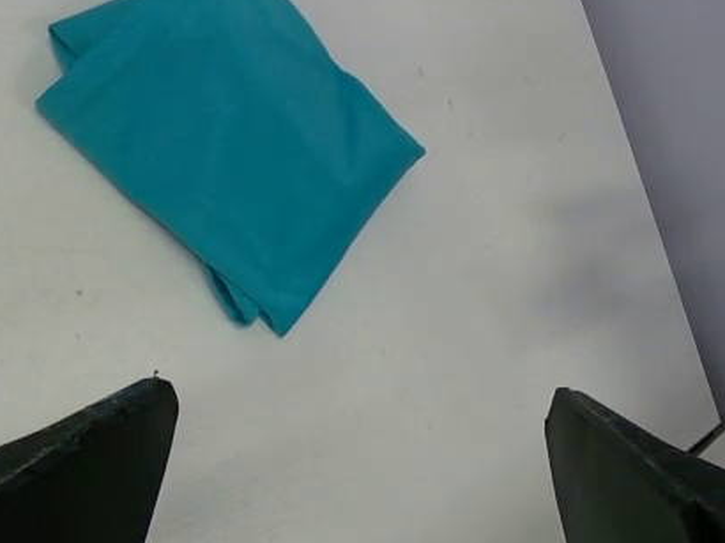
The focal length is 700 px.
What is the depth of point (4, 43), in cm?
35.9
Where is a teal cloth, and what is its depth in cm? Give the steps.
Pixel: (202, 94)
Opposite edges: (114, 0), (346, 248)
Size in the image = √((346 - 114)² + (248 - 0)²) = 340 px
Real size ≈ 18.9 cm
Depth = focal length · real size / size in the image = 700 · 18.9 / 340 = 38.9 cm
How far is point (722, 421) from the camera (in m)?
0.756
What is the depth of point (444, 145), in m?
0.557
